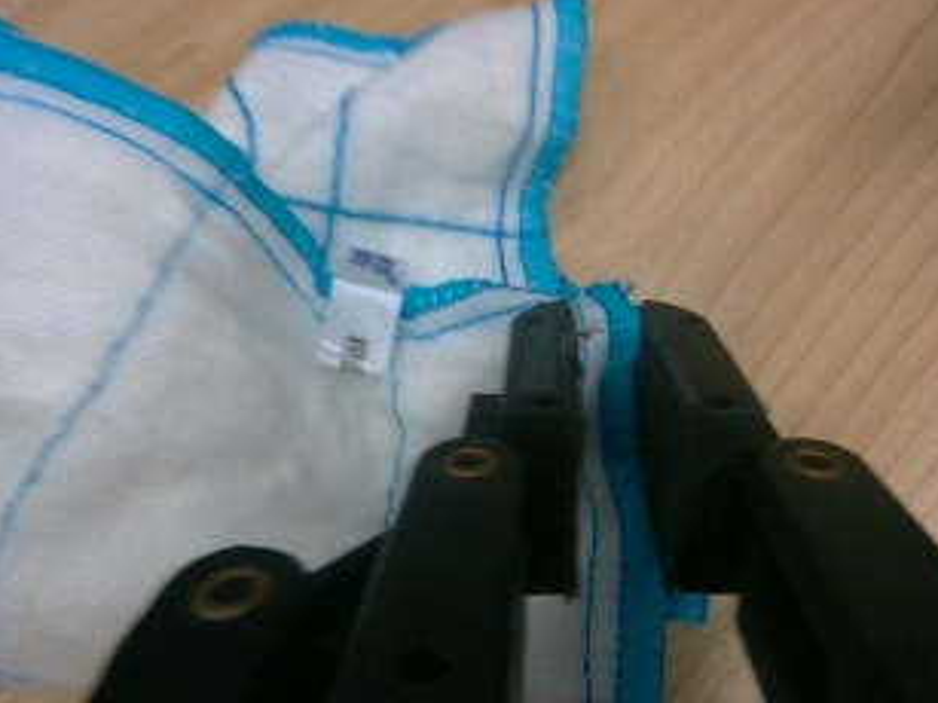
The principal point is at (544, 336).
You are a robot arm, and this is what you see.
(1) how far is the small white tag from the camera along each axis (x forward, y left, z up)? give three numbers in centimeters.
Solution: (13.6, 3.7, 0.5)
